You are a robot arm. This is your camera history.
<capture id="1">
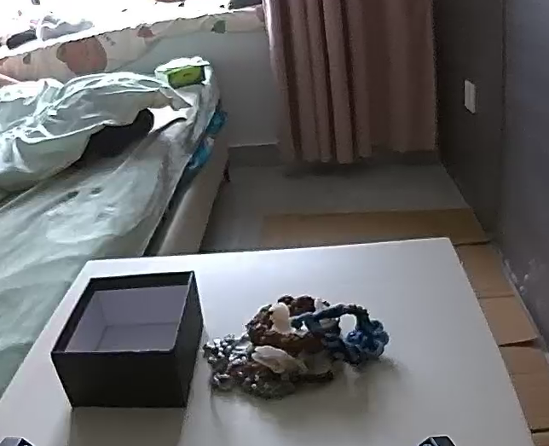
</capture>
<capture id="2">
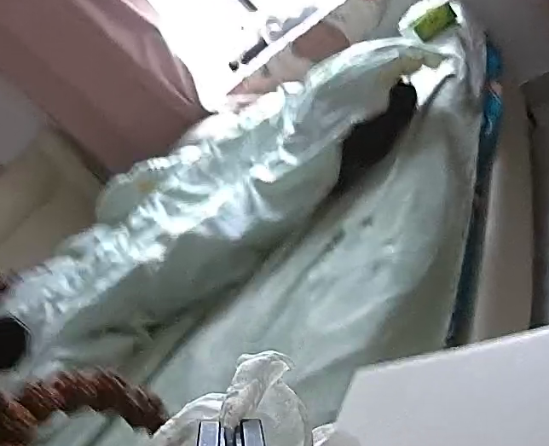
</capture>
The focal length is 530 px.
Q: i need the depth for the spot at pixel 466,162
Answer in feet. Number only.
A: 2.6
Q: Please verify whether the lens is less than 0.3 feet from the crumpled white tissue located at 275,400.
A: No.
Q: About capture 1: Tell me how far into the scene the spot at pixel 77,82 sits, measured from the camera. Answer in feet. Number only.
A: 4.3
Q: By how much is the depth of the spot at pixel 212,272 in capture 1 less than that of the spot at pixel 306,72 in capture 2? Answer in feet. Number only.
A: 4.2
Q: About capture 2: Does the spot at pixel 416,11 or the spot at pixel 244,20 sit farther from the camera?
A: spot at pixel 244,20
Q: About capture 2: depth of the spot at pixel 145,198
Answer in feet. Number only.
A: 5.1
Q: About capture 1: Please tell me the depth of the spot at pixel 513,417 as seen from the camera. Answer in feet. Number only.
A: 1.1
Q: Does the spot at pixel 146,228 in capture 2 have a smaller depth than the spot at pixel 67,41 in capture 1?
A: Yes.
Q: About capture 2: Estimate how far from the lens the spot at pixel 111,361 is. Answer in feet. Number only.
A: 2.9
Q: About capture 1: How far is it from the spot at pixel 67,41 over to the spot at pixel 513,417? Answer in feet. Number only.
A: 6.7
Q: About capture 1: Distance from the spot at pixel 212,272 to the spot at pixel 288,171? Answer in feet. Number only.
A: 4.9
